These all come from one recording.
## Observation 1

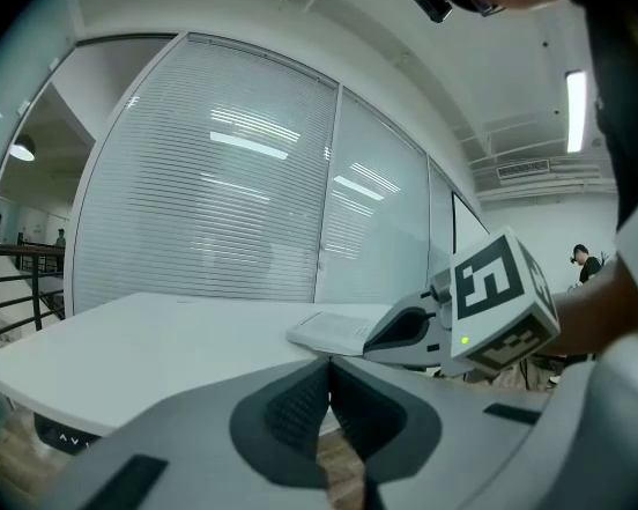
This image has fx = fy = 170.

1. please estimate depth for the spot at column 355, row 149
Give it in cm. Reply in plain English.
Maybe 102.1 cm.
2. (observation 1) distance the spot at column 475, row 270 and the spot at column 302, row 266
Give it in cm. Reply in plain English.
About 73.8 cm, straight-line.
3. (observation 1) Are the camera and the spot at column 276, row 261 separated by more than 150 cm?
No
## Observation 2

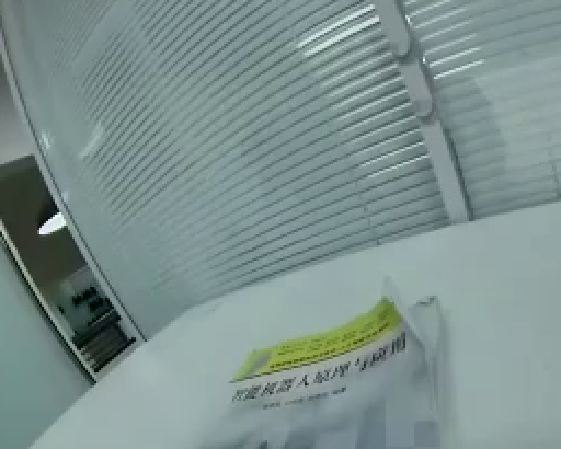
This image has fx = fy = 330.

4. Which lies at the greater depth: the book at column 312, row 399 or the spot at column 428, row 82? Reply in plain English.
The spot at column 428, row 82, I'd say.
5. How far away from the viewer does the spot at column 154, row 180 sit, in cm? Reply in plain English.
Roughly 89.1 cm from the viewpoint.
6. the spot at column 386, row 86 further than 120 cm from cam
No
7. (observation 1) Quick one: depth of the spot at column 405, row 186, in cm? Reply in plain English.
It's 125.4 cm away.
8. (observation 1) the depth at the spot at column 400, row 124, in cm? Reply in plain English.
The spot at column 400, row 124 sits about 127.1 cm away.
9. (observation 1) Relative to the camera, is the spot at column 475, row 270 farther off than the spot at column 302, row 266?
No
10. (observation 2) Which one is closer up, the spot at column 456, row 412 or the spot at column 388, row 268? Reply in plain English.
The spot at column 456, row 412 is closer to the camera.
